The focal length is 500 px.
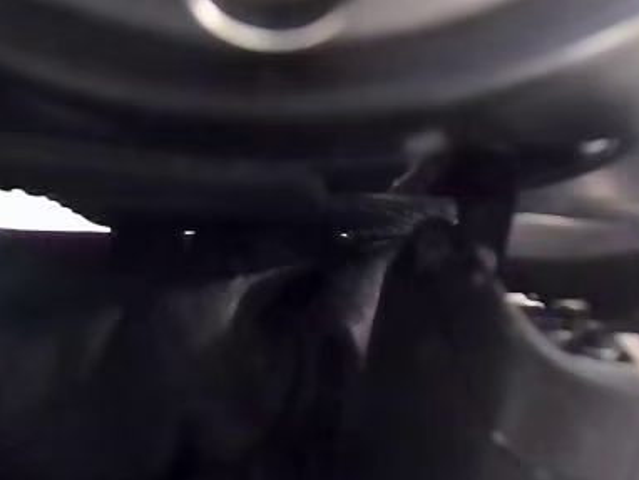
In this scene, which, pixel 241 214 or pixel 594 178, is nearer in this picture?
pixel 594 178

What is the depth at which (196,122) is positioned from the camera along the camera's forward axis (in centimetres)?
5.3

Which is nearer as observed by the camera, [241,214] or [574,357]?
[574,357]

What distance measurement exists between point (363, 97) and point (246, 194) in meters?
0.023

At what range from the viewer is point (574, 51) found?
0.160 ft

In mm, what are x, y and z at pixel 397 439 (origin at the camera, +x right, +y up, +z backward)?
(10, -25, -61)

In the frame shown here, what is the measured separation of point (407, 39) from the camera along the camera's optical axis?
0.049m

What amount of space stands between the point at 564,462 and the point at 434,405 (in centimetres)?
1.4

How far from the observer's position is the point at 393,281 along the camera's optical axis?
0.066 meters

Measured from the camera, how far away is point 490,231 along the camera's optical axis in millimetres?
60

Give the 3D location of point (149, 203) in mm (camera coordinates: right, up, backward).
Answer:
(-24, 5, -71)

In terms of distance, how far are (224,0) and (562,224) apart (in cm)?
4.2

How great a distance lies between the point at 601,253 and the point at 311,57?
38mm

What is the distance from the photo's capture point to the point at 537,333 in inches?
1.87

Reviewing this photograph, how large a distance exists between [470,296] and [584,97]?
0.83 inches

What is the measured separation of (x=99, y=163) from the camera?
59 millimetres

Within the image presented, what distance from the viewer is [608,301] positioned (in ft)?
0.192

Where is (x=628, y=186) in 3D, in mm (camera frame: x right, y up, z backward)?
(33, 5, -59)

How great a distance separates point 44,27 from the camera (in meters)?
0.047

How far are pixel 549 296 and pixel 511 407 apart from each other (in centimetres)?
1.6
